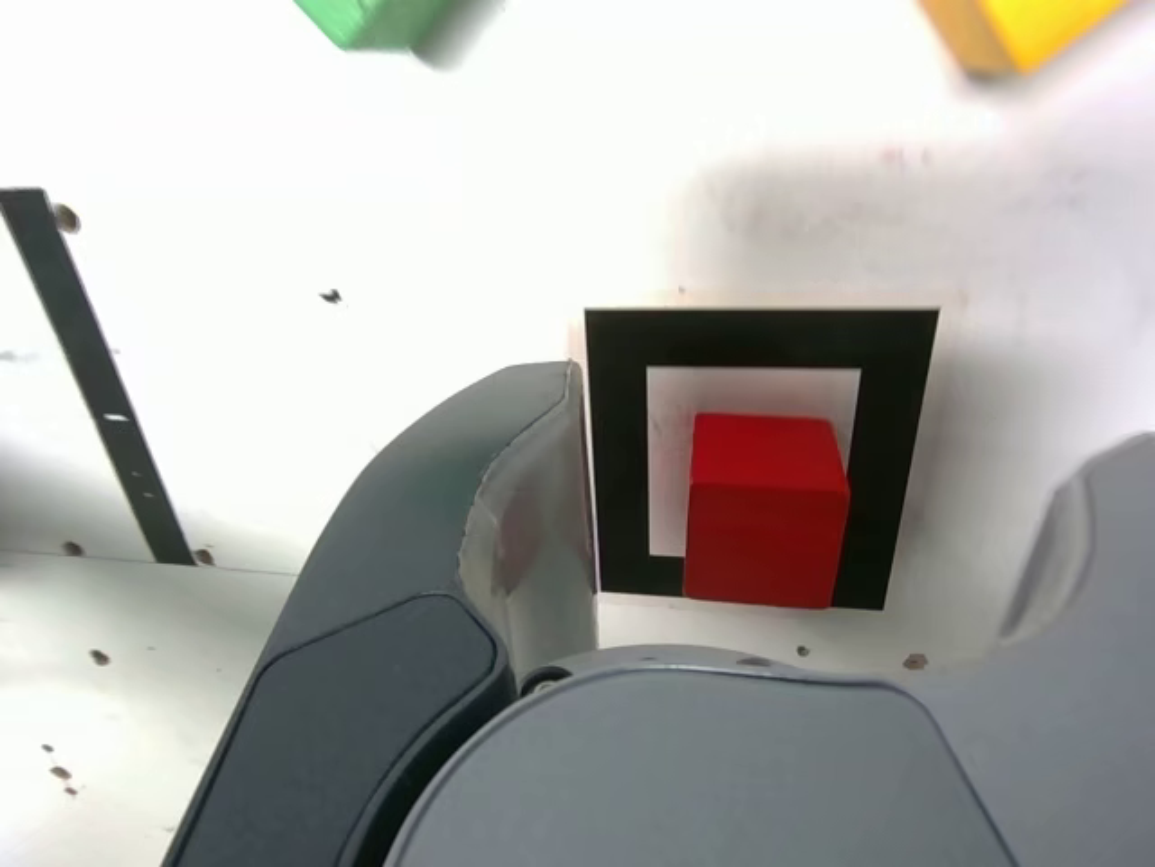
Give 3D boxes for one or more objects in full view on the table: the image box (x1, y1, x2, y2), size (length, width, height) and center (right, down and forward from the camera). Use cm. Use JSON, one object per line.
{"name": "red cube", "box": [684, 414, 850, 609], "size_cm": [3.9, 3.9, 4.1], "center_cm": [5.2, 1.9, 20.4]}

